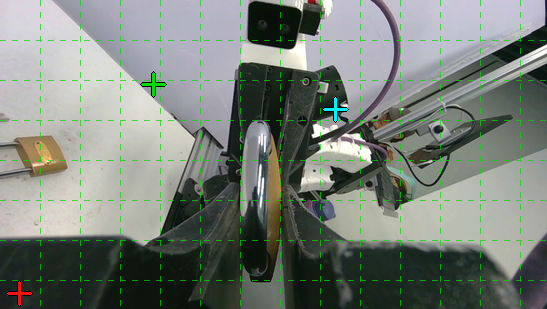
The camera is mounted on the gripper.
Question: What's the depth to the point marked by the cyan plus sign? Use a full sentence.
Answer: The point marked by the cyan plus sign appears at a camera distance of 315 mm.

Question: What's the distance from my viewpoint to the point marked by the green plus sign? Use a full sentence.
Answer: The picture puts the point marked by the green plus sign at a depth of 724 mm.

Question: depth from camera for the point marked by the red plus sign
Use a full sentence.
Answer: The point marked by the red plus sign has a depth from the camera of 30 mm.

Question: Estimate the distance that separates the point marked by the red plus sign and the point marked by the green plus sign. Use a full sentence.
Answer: The estimated distance from the point marked by the green plus sign to the point marked by the red plus sign is 777 mm.

